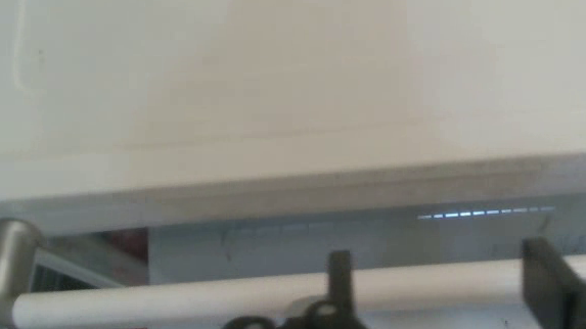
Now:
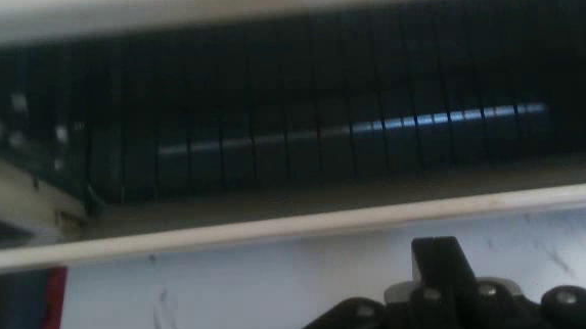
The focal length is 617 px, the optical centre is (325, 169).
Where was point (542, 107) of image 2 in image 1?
[550, 210]
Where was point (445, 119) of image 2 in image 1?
[467, 215]
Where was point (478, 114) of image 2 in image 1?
[495, 213]
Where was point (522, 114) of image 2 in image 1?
[533, 215]
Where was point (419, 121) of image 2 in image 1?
[445, 216]
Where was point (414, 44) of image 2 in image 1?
hidden
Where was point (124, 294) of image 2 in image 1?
out of view
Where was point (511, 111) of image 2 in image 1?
[524, 212]
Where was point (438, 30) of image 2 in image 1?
hidden
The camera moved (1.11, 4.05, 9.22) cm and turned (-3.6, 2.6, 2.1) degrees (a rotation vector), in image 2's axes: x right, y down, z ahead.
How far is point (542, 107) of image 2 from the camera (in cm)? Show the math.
Same point in image 1: (550, 210)
Lens distortion: small
Without the rotation = (550, 210) rotated by (3.6, -2.6, -2.1) degrees = (519, 163)
Parallax in y = 163 - 107 = 56 px
Pixels from centre = 163 - 169 = -6 px
Depth = (focal length * move down - pixels from centre * move ahead) / parallax = (617 * 4.05 - (-6) * 9.22) / 56 = (2498.85 - (-55.32)) / 56 = 2554.17 / 56 = 45.6 cm
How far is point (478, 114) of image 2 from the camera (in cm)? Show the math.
Same point in image 1: (495, 213)
Lens distortion: small
Without the rotation = (495, 213) rotated by (3.6, -2.6, -2.1) degrees = (466, 168)
Parallax in y = 168 - 114 = 54 px
Pixels from centre = 168 - 169 = -1 px
Depth = (focal length * move down - pixels from centre * move ahead) / parallax = (617 * 4.05 - (-1) * 9.22) / 54 = (2498.85 - (-9.22)) / 54 = 2508.07 / 54 = 46.4 cm
